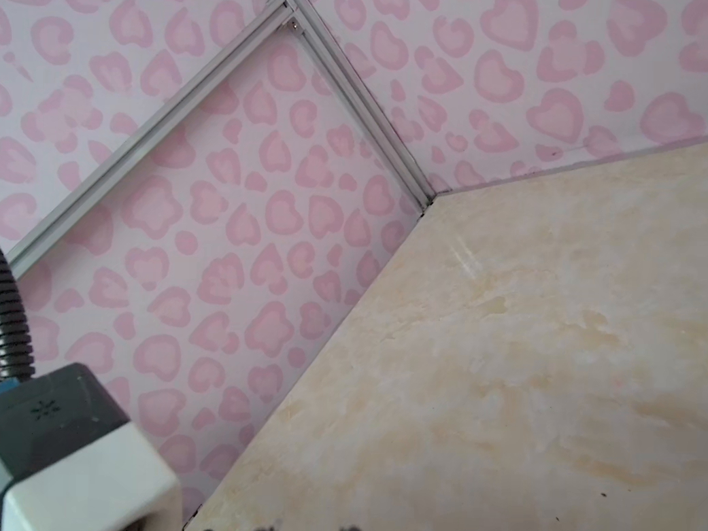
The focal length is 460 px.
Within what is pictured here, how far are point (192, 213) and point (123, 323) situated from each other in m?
0.189

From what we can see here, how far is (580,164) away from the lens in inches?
25.96

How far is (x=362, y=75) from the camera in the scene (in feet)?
2.651

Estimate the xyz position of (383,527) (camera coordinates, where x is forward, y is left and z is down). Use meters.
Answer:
(0.405, -0.025, 0.223)

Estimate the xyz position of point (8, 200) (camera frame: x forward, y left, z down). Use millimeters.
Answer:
(570, 466, -82)

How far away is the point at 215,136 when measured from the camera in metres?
0.716

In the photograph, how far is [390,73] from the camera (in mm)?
768

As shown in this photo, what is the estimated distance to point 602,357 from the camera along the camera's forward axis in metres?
0.401

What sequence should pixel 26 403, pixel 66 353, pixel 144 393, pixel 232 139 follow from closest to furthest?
pixel 26 403 → pixel 66 353 → pixel 144 393 → pixel 232 139

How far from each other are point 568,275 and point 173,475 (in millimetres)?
476

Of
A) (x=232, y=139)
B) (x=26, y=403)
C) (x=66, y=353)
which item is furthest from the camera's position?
(x=232, y=139)

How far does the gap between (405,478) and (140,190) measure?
0.524 meters

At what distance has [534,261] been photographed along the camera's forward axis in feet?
1.785

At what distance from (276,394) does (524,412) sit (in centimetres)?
46.7

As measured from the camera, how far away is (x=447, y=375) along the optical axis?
49.6cm

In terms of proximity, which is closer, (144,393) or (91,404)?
(91,404)

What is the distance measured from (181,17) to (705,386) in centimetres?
74.8

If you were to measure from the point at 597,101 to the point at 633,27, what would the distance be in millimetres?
86

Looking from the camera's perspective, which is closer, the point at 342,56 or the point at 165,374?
the point at 165,374

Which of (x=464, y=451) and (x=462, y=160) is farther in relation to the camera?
(x=462, y=160)

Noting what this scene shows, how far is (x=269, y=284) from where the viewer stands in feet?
2.505

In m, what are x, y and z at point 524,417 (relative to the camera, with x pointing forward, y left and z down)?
(0.403, -0.143, 0.123)

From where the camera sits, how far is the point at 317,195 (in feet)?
2.659
